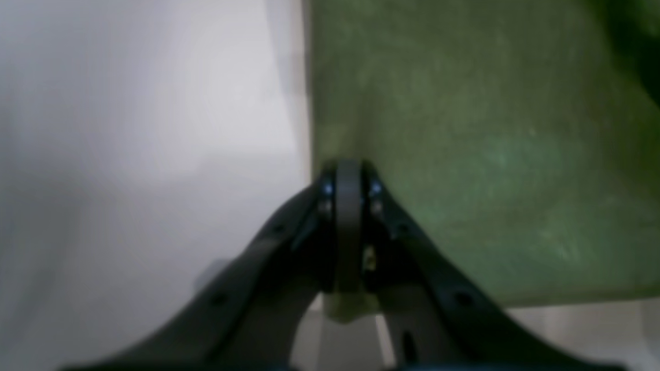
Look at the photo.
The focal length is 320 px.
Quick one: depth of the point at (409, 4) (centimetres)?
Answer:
12.2
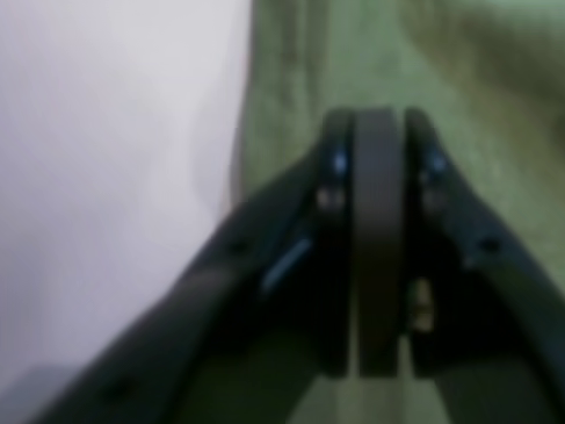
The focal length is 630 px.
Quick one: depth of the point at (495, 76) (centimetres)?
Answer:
16.1
